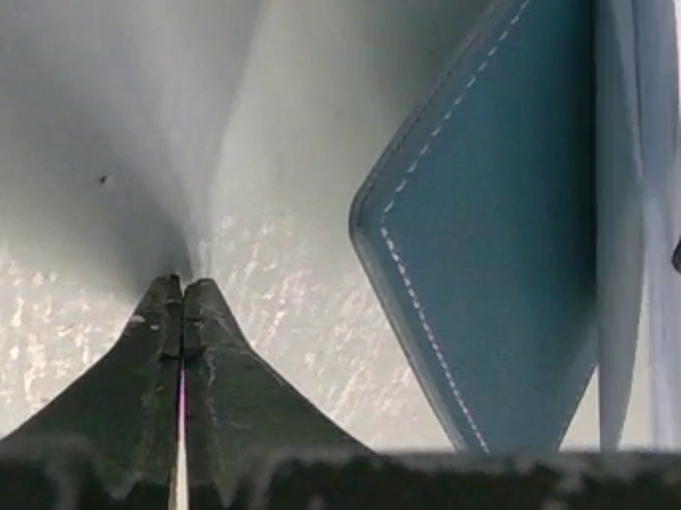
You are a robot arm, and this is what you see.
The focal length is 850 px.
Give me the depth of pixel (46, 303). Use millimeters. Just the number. 138
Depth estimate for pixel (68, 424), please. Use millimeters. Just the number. 83
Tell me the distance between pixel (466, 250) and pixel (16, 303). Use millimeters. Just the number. 72
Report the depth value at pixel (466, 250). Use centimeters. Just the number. 13.4
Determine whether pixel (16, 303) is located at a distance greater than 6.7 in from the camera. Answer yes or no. No.
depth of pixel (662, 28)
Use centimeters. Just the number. 14.4
